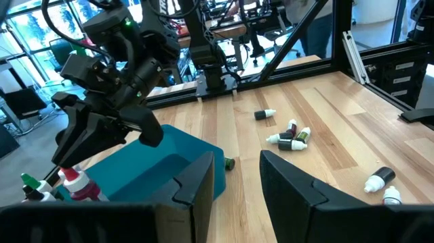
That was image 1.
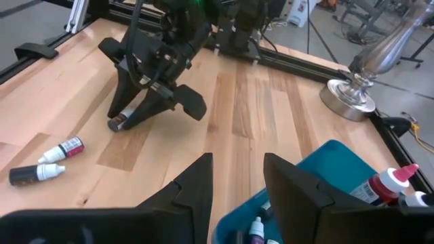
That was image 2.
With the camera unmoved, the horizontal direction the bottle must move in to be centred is left.
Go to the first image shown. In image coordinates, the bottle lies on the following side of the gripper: right.
